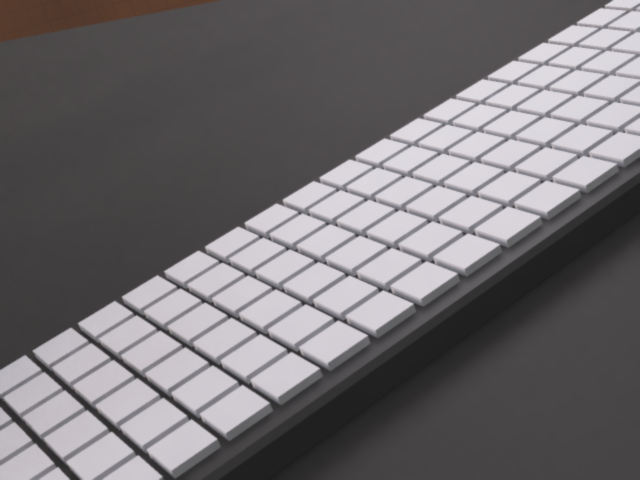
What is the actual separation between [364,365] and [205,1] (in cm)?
290.8

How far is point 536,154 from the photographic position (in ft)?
1.39

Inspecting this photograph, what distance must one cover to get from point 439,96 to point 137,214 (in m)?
0.15

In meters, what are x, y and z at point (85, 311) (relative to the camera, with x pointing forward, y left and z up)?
(0.465, 0.095, -0.029)

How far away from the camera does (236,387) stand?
0.35 metres

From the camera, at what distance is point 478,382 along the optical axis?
1.125ft

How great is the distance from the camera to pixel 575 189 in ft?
1.28

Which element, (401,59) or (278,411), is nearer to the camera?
(278,411)

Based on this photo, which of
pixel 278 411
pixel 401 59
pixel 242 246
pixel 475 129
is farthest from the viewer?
pixel 401 59

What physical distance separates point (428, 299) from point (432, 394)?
3.3cm

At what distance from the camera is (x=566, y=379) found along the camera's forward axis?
331 millimetres

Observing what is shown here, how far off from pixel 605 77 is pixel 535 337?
0.525ft

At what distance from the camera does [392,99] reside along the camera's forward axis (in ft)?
1.84

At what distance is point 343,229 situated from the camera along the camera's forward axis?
1.374 feet

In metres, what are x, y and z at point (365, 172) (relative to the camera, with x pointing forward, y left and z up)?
(0.457, -0.018, 0.027)

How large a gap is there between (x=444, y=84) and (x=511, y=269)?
0.679 ft

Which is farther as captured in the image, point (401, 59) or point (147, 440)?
point (401, 59)

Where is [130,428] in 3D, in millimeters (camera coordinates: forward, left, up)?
(348, 58, -57)

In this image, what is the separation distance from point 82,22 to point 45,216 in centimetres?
279.0

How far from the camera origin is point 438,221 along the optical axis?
1.338ft

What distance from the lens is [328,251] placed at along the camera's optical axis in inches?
16.07

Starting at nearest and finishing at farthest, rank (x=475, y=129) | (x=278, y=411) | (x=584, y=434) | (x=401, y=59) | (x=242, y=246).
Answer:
(x=584, y=434) < (x=278, y=411) < (x=242, y=246) < (x=475, y=129) < (x=401, y=59)
